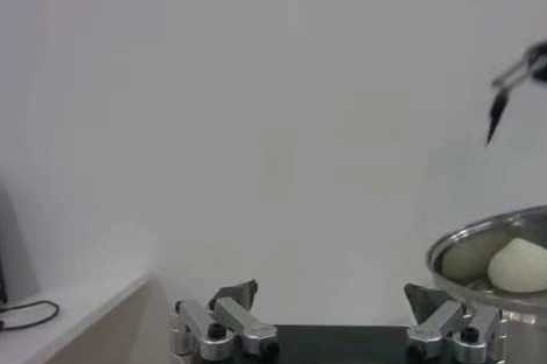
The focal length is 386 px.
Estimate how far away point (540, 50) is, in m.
0.41
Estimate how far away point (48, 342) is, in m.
0.45
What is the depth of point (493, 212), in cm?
70.6
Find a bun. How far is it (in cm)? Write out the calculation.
Location: (523, 267)
Opposite edges: (523, 239), (523, 292)
Span in the image = 292 − 239 = 53 px
Physical span ≈ 6.3 cm
Distance from the camera = focal length × physical span / span in the image = 386 × 6.3 / 53 = 45.9 cm
